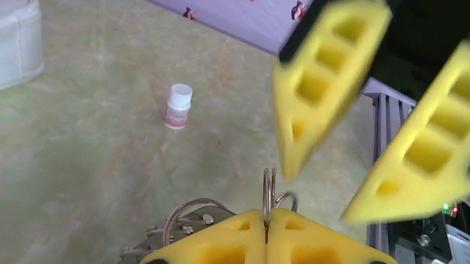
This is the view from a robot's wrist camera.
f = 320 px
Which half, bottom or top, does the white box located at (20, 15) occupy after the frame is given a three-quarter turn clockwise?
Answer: bottom
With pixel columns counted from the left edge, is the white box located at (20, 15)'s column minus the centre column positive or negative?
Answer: negative
